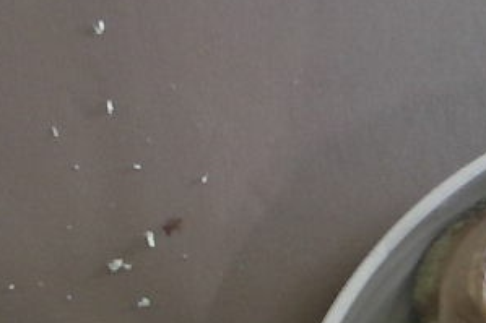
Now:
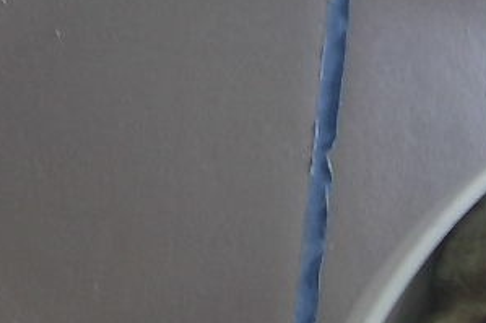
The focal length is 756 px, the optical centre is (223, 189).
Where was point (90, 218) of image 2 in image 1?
out of view
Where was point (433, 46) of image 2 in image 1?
out of view
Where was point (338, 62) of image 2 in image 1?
out of view
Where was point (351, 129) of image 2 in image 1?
out of view
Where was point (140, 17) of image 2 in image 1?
out of view
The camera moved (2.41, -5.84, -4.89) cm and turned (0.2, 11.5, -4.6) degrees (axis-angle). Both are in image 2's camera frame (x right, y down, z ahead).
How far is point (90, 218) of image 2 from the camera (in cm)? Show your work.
In image 1: out of view, so can't triangulate
Estimated depth ≈ 24.3 cm
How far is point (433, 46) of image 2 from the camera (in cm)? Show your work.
In image 1: out of view, so can't triangulate
Estimated depth ≈ 29.8 cm
